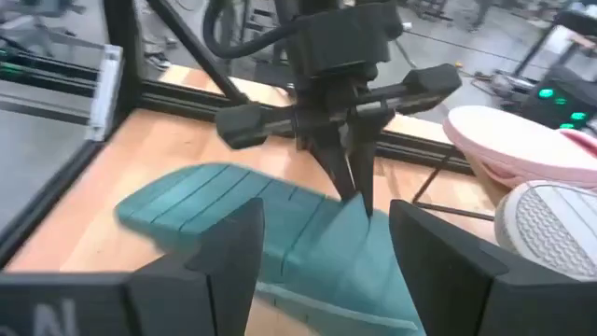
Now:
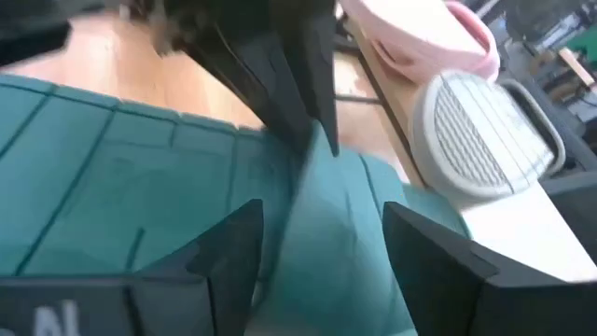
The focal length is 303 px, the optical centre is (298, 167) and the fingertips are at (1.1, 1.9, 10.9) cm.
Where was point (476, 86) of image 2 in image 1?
[574, 193]
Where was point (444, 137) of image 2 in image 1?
[525, 229]
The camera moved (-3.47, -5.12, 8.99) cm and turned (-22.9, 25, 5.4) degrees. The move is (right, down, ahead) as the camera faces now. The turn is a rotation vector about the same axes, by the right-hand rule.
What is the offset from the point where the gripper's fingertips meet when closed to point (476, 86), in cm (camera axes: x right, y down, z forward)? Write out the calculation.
In image 1: (574, 193)
Lens distortion: small
With the camera's turn undone = (574, 193) rotated by (22.9, -25, -5.4) degrees = (396, 59)
Parallax in x = 396 - 476 = -80 px
Pixels from centre = 396 - 298 = 98 px
Depth = (focal length · move right - pixels from centre · move ahead) / parallax = (303 · (-3.47) - 98 · 8.99) / (-80) = (-1051.41 - 881.02) / (-80) = -1932.43 / (-80) = 24.2 cm
Right of the camera ≈ 14.4 cm
Down from the camera ≈ -6.6 cm
Offset = (right, down, depth) - fingertips = (14.4, -6.6, 24.2) - (1.1, 1.9, 10.9) = (13.3, -8.5, 13.3) cm
Is that point where the fingertips would close? no
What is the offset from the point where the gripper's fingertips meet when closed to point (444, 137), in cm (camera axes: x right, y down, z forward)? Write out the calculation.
In image 1: (525, 229)
Lens distortion: small
With the camera's turn undone = (525, 229) rotated by (22.9, -25, -5.4) degrees = (361, 92)
Parallax in x = 361 - 444 = -83 px
Pixels from centre = 361 - 298 = 63 px
Depth = (focal length · move right - pixels from centre · move ahead) / parallax = (303 · (-3.47) - 63 · 8.99) / (-83) = (-1051.41 - 566.37) / (-83) = -1617.78 / (-83) = 19.5 cm
Right of the camera = (x - centre x) · depth / focal length = (444 - 298) · 19.5 / 303 = 9.4 cm
Down from the camera = (y - centre y) · depth / focal length = (137 - 167) · 19.5 / 303 = -1.9 cm
Offset = (right, down, depth) - fingertips = (9.4, -1.9, 19.5) - (1.1, 1.9, 10.9) = (8.3, -3.8, 8.6) cm
Is that point where the fingertips would close? no
